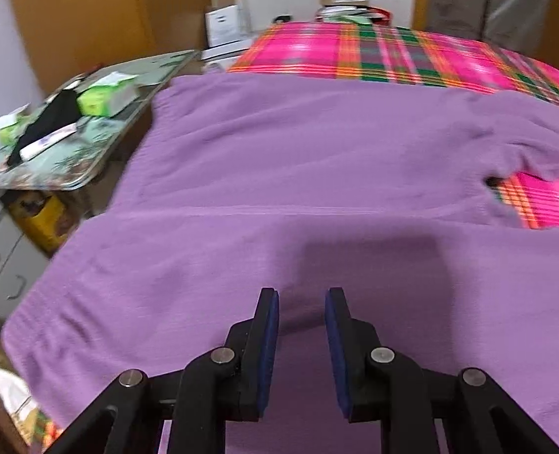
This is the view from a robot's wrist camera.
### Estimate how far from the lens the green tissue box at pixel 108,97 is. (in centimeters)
Roughly 54.7 cm from the viewpoint.

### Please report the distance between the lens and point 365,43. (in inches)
It's 16.0 in away.

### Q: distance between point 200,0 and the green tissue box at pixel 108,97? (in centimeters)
About 91.1 cm, straight-line.

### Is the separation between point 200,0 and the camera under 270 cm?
yes

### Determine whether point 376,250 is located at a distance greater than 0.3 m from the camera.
no

